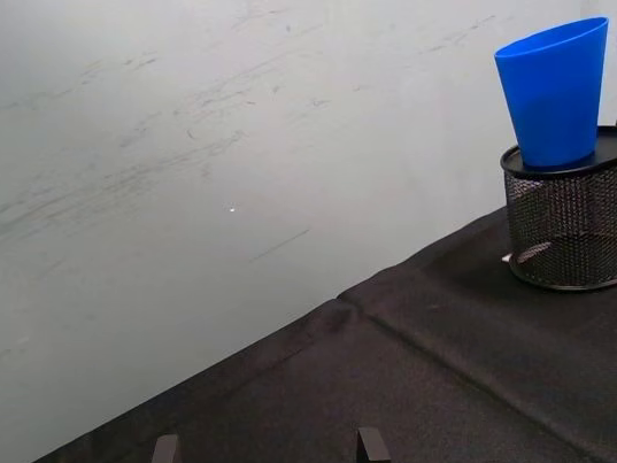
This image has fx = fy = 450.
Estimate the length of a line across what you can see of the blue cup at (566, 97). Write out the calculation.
True span ≈ 9.3 cm
Edges: (548, 30), (583, 156)
Apparent span = √((583 - 548)² + (156 - 30)²) = 131 px
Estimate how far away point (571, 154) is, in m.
0.310
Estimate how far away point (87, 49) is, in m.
0.571
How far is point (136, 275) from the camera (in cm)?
67.4
